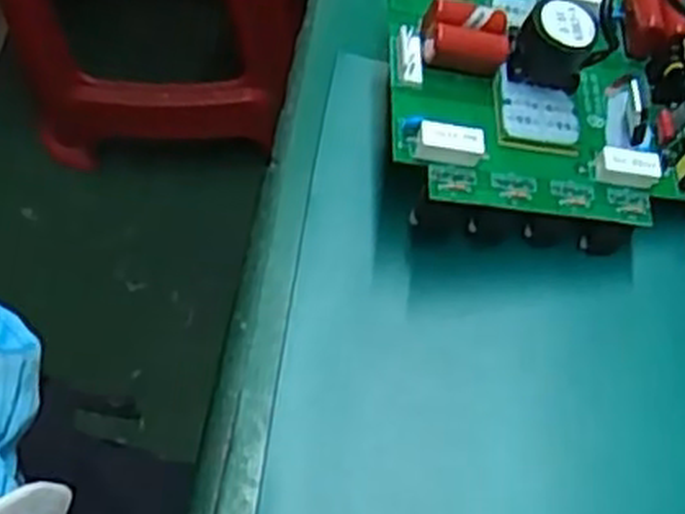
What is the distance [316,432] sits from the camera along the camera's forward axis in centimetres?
32.2

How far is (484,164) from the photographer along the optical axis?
32.3cm

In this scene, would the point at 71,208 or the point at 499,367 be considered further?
the point at 71,208

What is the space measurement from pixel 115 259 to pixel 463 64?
927 mm

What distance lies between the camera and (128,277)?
118.1 cm

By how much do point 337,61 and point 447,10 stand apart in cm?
8.1

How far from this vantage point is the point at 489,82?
0.337 m

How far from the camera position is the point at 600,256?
35.5cm

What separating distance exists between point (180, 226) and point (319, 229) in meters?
0.825

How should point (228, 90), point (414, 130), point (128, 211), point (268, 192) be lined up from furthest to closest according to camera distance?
point (128, 211) > point (228, 90) > point (268, 192) > point (414, 130)

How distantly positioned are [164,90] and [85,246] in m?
0.246

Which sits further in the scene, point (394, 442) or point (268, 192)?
point (268, 192)

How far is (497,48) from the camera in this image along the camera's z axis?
1.091ft

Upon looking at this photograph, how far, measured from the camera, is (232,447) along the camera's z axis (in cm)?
32.4

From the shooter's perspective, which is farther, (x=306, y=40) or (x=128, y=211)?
(x=128, y=211)

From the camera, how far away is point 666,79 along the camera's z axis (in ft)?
1.164

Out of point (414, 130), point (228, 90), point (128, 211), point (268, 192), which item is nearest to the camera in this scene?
point (414, 130)

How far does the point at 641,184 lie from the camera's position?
333 millimetres

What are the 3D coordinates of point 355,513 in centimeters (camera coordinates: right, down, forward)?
(0.4, 8.6, 31.3)

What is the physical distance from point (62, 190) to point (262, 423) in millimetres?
988

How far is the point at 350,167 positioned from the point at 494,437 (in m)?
0.121

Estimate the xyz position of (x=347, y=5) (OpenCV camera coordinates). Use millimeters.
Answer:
(3, -109, 417)

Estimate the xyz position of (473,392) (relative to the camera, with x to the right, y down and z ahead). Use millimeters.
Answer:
(46, 48, 329)
